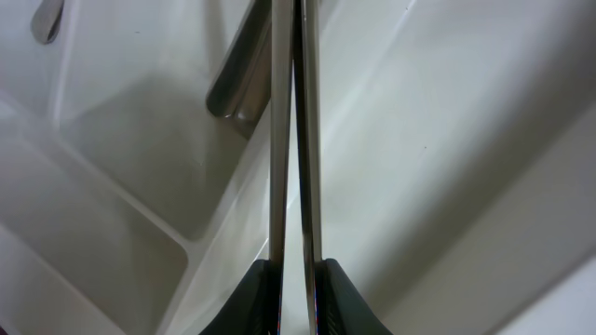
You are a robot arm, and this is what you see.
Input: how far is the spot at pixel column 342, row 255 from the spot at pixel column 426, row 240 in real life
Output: 0.042 metres
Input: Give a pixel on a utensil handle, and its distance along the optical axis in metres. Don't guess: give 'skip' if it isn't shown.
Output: column 237, row 85, 0.156 metres
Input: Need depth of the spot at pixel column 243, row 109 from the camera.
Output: 0.158 metres
